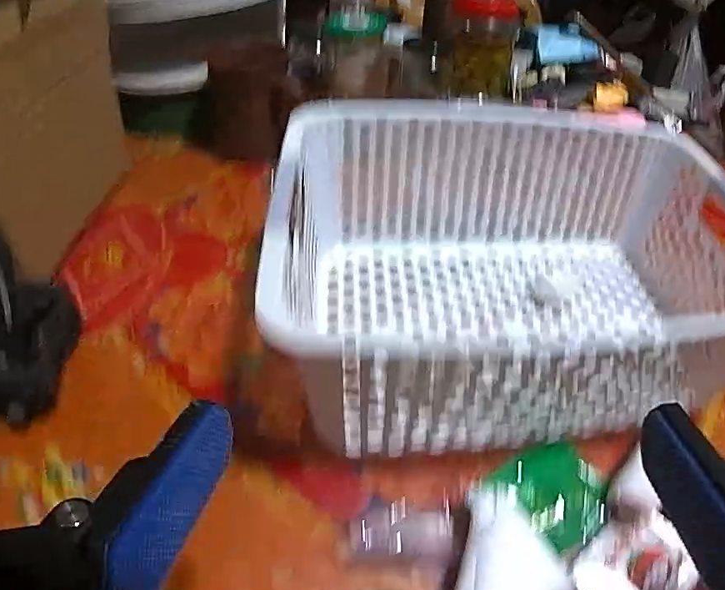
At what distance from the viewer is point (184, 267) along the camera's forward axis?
39.2 cm

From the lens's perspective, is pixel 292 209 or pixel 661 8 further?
pixel 661 8

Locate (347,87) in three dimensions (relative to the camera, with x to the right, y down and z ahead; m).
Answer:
(-0.017, -0.192, 0.452)

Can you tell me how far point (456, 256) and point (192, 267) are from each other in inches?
8.16

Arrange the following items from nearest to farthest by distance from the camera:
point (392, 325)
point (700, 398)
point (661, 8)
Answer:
point (700, 398) → point (392, 325) → point (661, 8)

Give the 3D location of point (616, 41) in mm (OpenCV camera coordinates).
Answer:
(523, -536, 892)

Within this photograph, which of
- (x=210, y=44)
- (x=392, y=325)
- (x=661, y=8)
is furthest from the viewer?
(x=661, y=8)

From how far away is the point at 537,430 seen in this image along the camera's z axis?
0.838ft

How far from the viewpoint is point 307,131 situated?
314 millimetres

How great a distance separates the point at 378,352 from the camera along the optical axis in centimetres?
18.8

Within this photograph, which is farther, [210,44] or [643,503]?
[210,44]

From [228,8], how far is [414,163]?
293mm

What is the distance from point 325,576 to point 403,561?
0.136ft

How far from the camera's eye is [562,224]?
38.9 cm

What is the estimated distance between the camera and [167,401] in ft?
1.005

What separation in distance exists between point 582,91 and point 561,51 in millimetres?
71

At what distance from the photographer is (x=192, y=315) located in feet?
1.174

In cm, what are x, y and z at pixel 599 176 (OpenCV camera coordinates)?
(18.3, -9.2, 36.2)

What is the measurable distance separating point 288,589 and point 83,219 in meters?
0.355

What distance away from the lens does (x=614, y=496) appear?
237 mm

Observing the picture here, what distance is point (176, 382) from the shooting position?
31.7 centimetres

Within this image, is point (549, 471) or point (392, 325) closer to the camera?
point (549, 471)

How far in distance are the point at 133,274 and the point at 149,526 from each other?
0.344m
